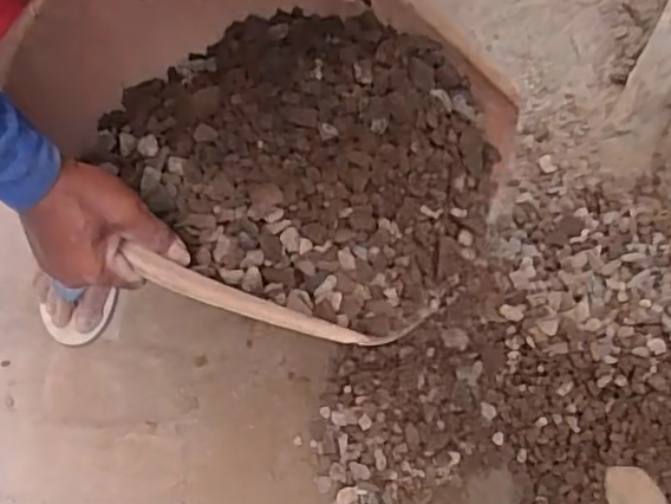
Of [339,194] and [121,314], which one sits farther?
[121,314]

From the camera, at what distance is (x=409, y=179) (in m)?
0.65

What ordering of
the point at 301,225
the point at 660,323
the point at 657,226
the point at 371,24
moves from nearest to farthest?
the point at 301,225 → the point at 371,24 → the point at 660,323 → the point at 657,226

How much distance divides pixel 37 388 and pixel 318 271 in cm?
54.6

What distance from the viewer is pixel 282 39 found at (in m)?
0.75

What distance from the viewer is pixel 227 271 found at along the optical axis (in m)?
0.61

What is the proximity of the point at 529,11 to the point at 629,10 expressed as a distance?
6.39 inches

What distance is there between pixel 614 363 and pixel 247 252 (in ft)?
1.72

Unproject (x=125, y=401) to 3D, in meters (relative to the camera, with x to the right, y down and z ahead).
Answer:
(-0.283, 0.202, 0.956)

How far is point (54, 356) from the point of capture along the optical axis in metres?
0.98

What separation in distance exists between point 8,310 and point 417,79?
67.4cm

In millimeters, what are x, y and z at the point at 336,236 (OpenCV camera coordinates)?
(0, -12, 632)

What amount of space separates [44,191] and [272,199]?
191mm

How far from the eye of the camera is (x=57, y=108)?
775 mm

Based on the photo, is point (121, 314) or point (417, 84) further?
point (121, 314)

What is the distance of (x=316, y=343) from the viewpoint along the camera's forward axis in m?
1.00

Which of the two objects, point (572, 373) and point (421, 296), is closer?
point (421, 296)

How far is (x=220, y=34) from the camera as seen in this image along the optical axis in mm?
815

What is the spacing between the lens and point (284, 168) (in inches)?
25.20

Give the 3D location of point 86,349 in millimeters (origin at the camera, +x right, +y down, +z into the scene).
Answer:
(-344, 135, 985)

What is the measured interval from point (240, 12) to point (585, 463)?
2.214 feet

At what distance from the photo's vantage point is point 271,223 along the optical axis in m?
0.63

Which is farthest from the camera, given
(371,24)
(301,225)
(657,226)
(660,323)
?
(657,226)
